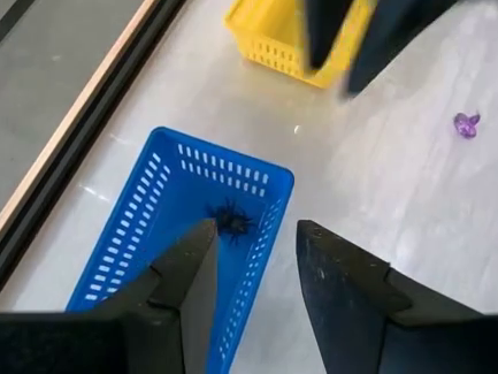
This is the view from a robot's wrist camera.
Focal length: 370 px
On the horizontal axis of the image, the gripper is positioned relative to the blue basket at column 161, row 215 on the right.
For it to be horizontally centred in the picture, the purple trinket at column 466, row 124 would have to travel to the left.
compared to the black spider at column 230, row 223, the purple trinket at column 466, row 124 is more to the right in this shot.
The answer for where the blue basket at column 161, row 215 is vertically in the image relative to the purple trinket at column 466, row 124 is down.
